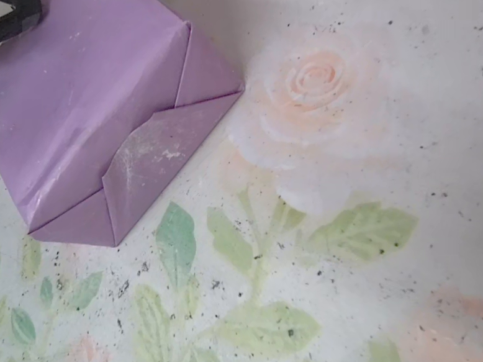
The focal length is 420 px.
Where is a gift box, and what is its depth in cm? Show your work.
Location: (98, 100)
Endpoints: (17, 207), (165, 7)
Size in pixels = sqrt((165 - 17)^2 + (207 - 7)^2) = 249 px
Physical size ≈ 13.0 cm
Depth = focal length * physical size / size in pixels = 420 * 13.0 / 249 = 21.9 cm
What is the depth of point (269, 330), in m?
0.230
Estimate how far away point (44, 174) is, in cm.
22.9
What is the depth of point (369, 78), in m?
0.239
